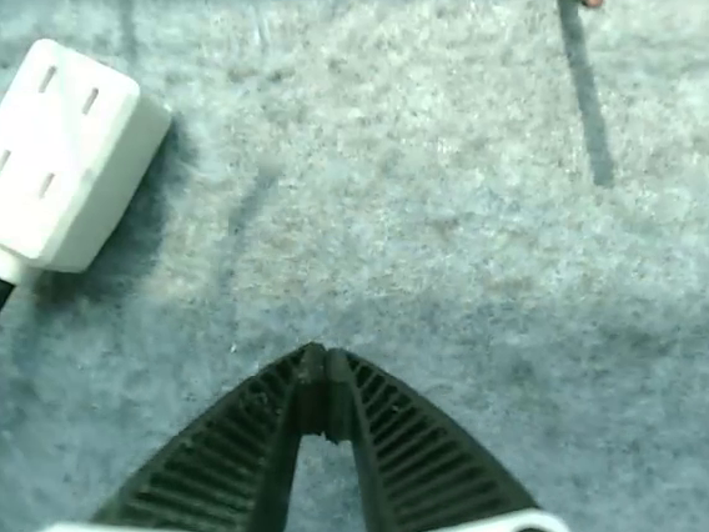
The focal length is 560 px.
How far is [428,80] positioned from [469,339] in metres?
0.066

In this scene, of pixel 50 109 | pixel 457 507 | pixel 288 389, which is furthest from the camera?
pixel 50 109

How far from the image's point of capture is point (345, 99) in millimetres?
144

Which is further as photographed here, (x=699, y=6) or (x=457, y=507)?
(x=699, y=6)

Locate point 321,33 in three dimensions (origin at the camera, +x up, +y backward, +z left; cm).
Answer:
(6.1, -14.6, 0.9)

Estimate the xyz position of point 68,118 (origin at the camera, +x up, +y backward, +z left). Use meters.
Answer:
(0.033, -0.128, 0.064)

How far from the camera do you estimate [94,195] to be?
0.130 m

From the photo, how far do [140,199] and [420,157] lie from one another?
0.072m

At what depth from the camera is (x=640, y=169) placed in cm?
13.8

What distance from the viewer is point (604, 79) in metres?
0.140

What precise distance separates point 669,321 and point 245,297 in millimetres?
105

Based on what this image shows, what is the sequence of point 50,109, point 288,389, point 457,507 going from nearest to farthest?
point 457,507 < point 288,389 < point 50,109

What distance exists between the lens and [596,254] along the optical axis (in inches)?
5.40

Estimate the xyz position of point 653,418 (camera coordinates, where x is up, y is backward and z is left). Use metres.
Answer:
(-0.037, -0.135, -0.072)

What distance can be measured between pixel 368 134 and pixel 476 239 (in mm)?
38

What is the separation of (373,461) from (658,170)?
102 mm

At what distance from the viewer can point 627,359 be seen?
0.136 metres

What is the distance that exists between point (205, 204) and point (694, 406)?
131 mm

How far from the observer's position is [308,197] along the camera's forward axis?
0.143 metres

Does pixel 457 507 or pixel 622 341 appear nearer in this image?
pixel 457 507

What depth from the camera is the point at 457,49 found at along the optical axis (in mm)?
143

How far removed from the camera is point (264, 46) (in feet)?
0.482
